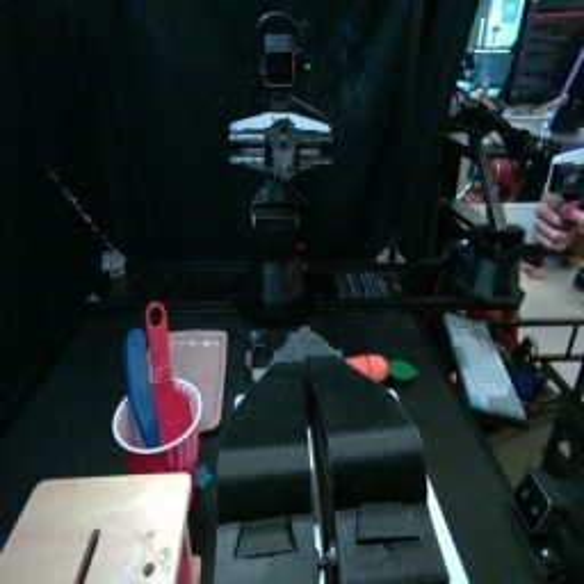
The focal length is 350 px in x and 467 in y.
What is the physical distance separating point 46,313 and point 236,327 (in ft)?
1.14

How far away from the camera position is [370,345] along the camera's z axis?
0.66 meters

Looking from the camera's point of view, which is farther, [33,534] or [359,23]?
[359,23]

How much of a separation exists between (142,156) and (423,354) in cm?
70.3

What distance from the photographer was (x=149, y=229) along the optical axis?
0.89 m

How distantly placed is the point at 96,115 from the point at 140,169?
4.74 inches

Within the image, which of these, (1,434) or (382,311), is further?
(382,311)

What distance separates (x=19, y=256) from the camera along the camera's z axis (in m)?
0.58

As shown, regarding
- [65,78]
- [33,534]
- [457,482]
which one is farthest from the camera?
[65,78]

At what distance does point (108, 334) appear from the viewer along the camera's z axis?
68.7 centimetres

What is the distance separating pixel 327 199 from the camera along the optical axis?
85.5 cm

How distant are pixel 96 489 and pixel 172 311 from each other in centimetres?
44.2

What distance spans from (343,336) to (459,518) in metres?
0.32

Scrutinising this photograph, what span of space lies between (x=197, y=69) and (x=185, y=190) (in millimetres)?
206

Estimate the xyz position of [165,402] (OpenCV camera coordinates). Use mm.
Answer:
(-150, 93, 415)

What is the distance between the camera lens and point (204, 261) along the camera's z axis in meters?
0.91

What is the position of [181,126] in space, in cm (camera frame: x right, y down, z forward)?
(-25.6, -29.7, 80.8)

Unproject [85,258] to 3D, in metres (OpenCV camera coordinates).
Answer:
(-0.454, -0.065, 0.766)

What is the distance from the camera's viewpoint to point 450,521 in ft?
1.37

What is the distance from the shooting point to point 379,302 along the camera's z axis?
762mm

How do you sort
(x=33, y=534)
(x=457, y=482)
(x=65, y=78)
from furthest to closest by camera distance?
(x=65, y=78)
(x=457, y=482)
(x=33, y=534)

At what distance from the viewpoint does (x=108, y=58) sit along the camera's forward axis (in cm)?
75.3

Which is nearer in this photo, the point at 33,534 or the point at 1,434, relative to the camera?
the point at 33,534
